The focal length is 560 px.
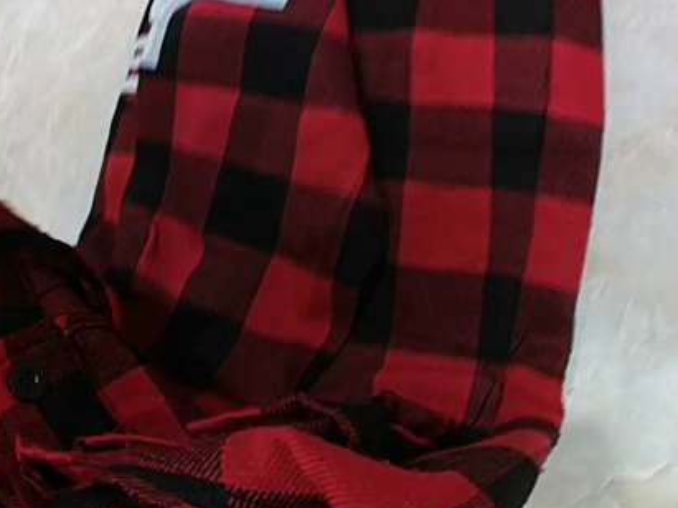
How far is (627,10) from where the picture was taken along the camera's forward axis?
24.1 cm

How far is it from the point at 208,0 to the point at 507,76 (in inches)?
6.13

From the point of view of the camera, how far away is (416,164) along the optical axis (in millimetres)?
251

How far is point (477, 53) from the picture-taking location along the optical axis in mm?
246

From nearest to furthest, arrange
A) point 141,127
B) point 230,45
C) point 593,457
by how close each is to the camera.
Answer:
point 593,457, point 230,45, point 141,127

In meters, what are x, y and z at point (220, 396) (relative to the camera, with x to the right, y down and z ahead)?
(-0.057, 0.069, 0.263)

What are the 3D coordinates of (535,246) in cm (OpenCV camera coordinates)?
(8.4, -0.3, 23.3)

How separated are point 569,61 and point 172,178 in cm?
20.3

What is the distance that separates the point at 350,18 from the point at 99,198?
17.6cm

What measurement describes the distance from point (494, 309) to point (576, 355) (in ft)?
0.139

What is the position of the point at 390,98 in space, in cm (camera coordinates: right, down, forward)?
(2.4, -7.3, 25.5)

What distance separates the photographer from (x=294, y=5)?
256 mm

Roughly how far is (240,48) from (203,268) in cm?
10.9

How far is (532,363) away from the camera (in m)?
0.226

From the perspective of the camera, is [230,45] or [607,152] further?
[230,45]

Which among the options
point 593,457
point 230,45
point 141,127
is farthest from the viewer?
point 141,127

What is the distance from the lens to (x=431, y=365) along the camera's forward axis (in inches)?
9.37

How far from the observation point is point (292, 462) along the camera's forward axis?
90 mm

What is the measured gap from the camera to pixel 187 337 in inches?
10.56

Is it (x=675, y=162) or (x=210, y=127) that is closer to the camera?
(x=675, y=162)

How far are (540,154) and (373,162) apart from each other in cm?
7.6

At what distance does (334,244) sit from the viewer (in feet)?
0.809

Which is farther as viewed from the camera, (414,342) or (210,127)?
(210,127)
